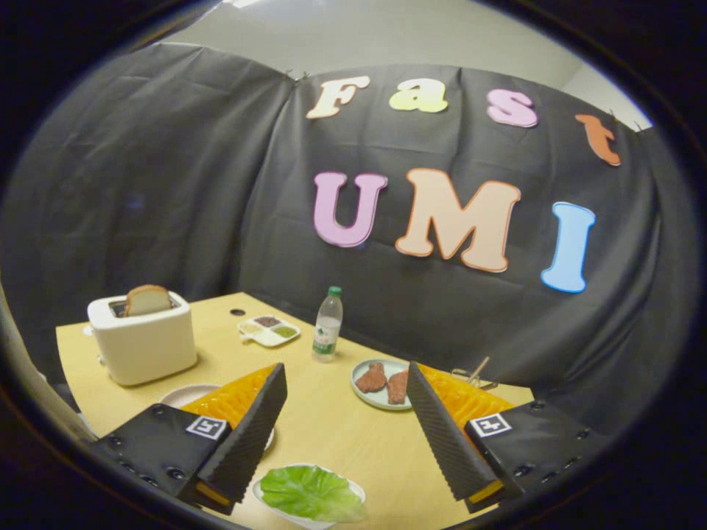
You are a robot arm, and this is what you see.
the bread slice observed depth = 32.1 centimetres
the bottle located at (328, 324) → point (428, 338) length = 36.6 centimetres
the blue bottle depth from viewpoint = Not visible
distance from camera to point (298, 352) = 62.4 centimetres
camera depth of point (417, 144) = 71.4 centimetres
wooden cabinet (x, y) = Not in frame
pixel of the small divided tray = (269, 331)
